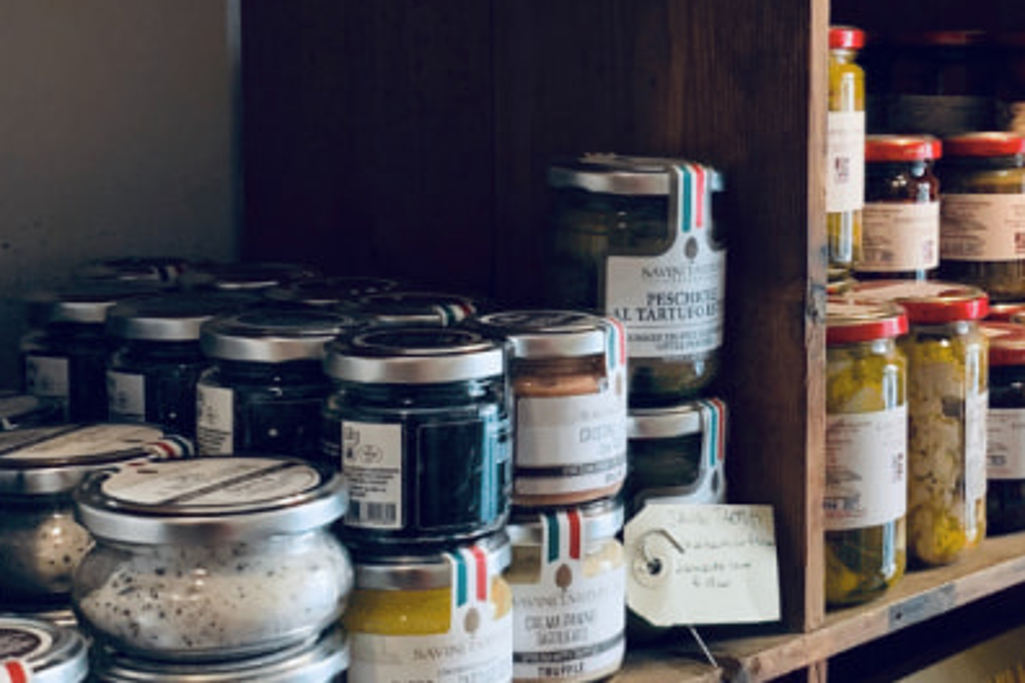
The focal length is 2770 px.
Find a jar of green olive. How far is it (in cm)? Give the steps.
Position in the image: (863, 451)
Edge pixels: (860, 601), (865, 301)
Span in the image = sqrt((865 - 860)**2 + (601 - 301)**2) = 300 px
Real span ~ 14.3 cm
Depth = focal length * real span / span in the image = 2770 * 14.3 / 300 = 132.0 cm
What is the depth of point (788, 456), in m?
1.274
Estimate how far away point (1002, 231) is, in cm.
153.7
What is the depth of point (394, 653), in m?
1.142
